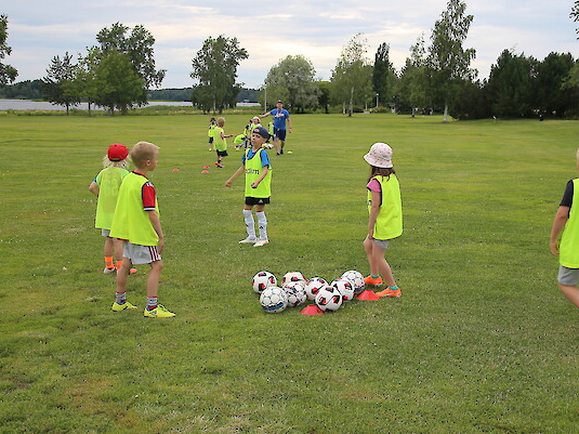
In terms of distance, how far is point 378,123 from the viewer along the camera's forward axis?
6718 cm

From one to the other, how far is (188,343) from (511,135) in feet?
140

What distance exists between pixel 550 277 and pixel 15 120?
68.1 metres

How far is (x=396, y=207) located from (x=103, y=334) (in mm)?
3809

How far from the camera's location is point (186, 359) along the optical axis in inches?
220

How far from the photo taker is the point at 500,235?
10835 millimetres

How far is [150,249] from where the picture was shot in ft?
22.0

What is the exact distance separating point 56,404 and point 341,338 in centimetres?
285

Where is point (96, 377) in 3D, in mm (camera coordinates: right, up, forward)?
(-1774, -1482, 5252)

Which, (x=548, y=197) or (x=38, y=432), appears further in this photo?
(x=548, y=197)

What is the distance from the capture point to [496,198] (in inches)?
595

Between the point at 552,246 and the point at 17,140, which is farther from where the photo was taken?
the point at 17,140

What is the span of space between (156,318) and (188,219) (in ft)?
19.8

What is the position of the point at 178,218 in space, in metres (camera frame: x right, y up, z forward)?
(-2.52, -0.02, 12.69)

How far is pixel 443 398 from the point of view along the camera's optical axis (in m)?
4.71

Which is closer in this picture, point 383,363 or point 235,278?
point 383,363

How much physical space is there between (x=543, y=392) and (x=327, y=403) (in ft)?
6.45

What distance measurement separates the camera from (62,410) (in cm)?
466

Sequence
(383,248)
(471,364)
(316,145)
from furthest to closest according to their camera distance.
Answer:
1. (316,145)
2. (383,248)
3. (471,364)

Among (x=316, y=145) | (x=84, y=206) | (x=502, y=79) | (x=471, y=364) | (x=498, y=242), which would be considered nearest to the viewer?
(x=471, y=364)

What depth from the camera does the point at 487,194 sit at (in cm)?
1586

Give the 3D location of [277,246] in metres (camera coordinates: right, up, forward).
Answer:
(-0.21, -0.53, 10.11)

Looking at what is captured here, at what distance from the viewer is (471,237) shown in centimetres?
1069
